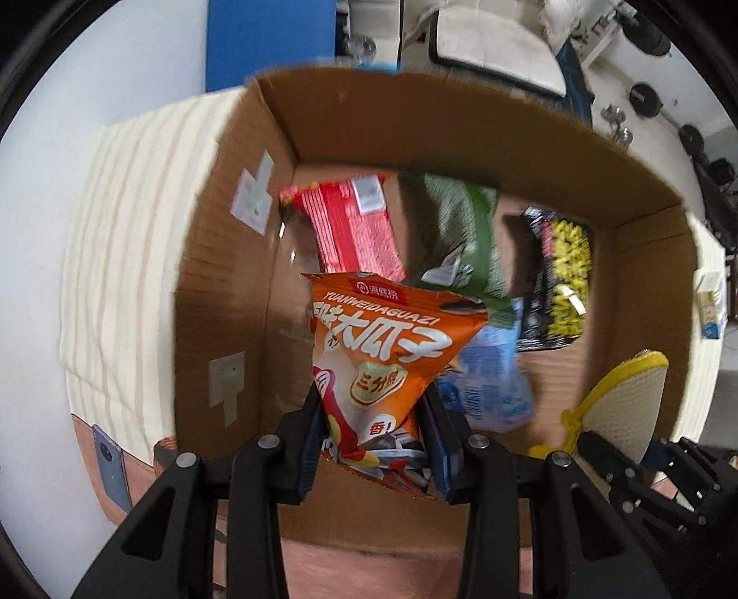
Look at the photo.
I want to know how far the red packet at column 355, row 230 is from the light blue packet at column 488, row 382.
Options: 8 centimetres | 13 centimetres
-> 13 centimetres
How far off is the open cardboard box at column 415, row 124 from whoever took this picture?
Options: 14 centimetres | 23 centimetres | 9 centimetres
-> 14 centimetres
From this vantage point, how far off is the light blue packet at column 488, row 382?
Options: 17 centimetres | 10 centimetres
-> 17 centimetres
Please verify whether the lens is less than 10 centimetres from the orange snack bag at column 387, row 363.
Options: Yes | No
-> Yes
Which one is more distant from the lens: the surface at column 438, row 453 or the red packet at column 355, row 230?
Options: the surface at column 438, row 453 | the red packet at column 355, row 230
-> the red packet at column 355, row 230
